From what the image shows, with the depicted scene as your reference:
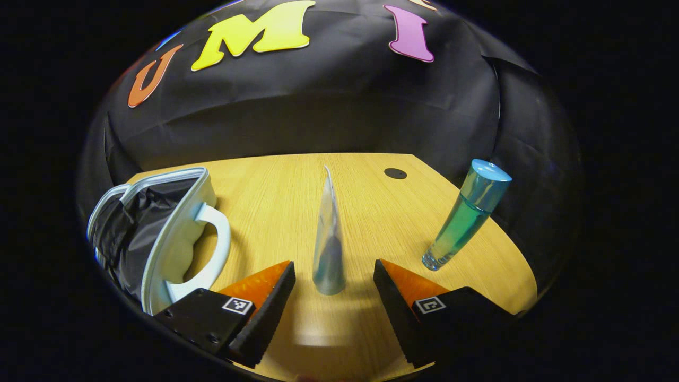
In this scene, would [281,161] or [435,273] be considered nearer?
[435,273]

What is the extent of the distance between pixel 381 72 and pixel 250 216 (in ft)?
1.551

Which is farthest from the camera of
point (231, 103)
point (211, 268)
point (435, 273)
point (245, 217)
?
point (231, 103)

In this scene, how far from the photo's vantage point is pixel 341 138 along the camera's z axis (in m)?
0.431

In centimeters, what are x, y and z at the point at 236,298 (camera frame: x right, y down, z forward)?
(-5.8, 6.9, 6.4)

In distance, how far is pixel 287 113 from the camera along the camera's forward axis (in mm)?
361

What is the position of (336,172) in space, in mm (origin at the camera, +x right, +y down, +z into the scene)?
(-4, -50, 353)

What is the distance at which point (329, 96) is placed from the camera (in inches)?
13.83

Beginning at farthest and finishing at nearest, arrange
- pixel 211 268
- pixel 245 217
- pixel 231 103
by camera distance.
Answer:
pixel 231 103, pixel 245 217, pixel 211 268

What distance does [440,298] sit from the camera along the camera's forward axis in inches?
2.49

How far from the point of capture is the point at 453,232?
12.6 centimetres

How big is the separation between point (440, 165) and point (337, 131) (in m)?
0.393

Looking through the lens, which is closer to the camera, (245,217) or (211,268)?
(211,268)

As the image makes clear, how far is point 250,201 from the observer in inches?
9.95

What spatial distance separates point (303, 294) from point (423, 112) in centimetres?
54.0

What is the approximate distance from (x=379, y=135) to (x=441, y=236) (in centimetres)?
37.7

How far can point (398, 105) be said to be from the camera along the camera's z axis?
0.384m

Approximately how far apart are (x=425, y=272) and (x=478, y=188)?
0.128 meters

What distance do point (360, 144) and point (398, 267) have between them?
397mm

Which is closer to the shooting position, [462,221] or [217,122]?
[462,221]

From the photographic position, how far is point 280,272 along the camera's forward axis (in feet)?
0.378

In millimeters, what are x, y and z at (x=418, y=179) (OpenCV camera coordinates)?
(182, -34, 350)

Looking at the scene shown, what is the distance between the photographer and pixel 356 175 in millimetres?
346
